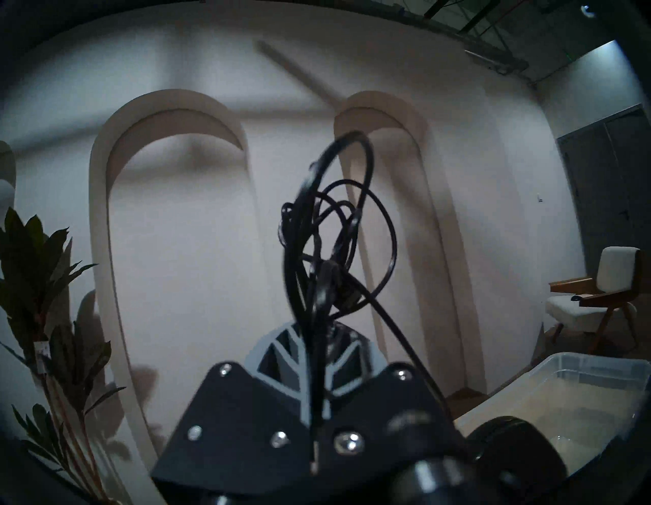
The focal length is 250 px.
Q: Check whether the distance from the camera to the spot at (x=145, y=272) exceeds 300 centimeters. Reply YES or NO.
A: NO
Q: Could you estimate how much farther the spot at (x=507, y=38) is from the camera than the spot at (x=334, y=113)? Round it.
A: approx. 113 centimeters
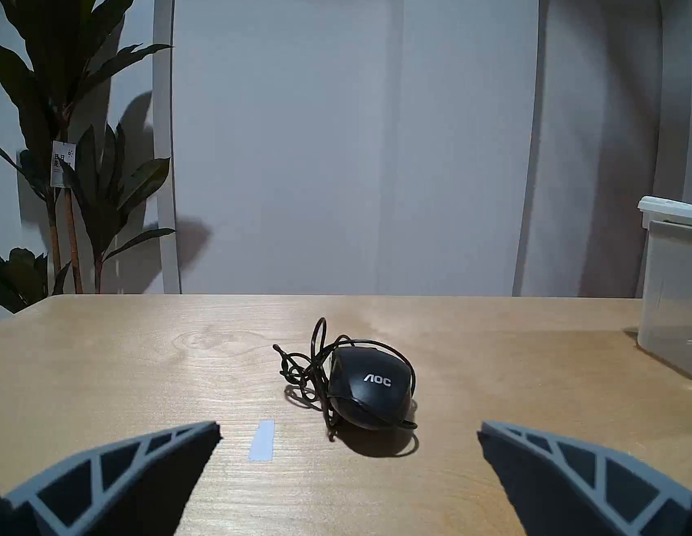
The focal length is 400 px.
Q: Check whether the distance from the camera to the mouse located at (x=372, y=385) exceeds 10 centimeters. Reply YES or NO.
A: YES
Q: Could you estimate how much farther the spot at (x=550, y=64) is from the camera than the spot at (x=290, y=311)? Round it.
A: approx. 106 centimeters
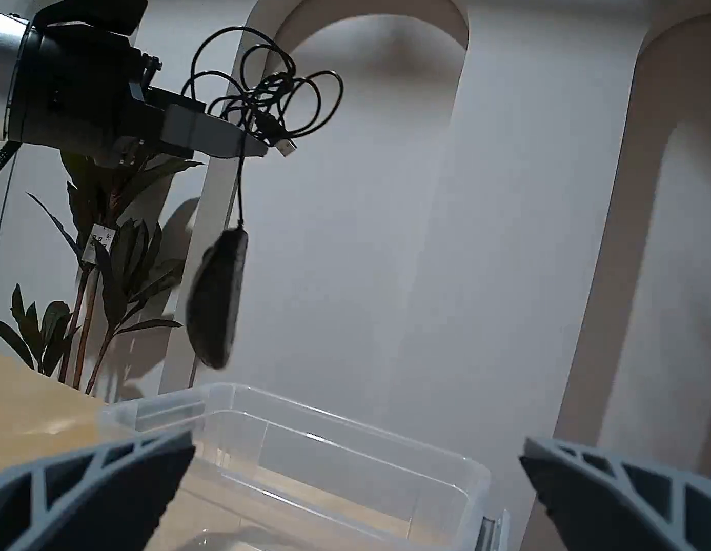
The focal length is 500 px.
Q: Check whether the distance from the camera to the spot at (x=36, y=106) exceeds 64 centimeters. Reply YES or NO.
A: NO
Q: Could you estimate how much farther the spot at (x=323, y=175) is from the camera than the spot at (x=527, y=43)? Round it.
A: approx. 35 centimeters
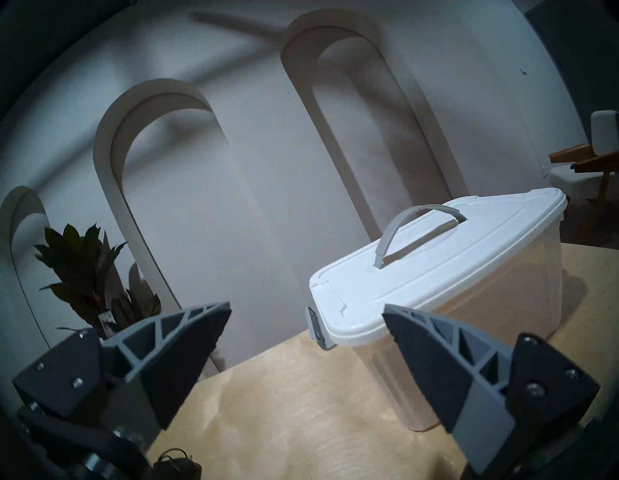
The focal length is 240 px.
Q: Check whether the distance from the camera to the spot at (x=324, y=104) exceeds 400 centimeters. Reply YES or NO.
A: NO
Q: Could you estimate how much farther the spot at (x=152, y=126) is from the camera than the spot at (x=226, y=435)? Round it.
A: approx. 108 centimeters
